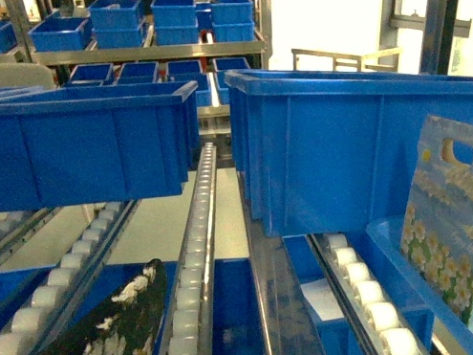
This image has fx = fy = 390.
Prompt: How far away is the pale cloud-printed paper gift bag at <466, 209> from the hand's fingertips? Reply in plain English.
Response: The distance separating the pale cloud-printed paper gift bag at <466, 209> from the fingertips is 0.226 meters.

